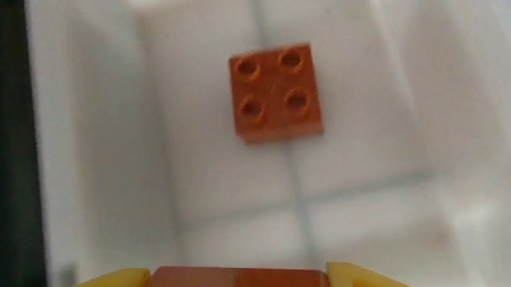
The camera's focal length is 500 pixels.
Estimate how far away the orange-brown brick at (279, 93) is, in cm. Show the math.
Physical span ≈ 3.0 cm
Endpoints: (233, 101), (316, 88)
Span in pixels = sqrt((316 - 233)^2 + (101 - 88)^2) = 84 px
Distance from the camera = focal length * physical span / span in pixels = 500 * 3.0 / 84 = 17.9 cm
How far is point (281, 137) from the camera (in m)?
0.191
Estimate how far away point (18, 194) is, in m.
0.135
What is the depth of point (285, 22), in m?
0.212
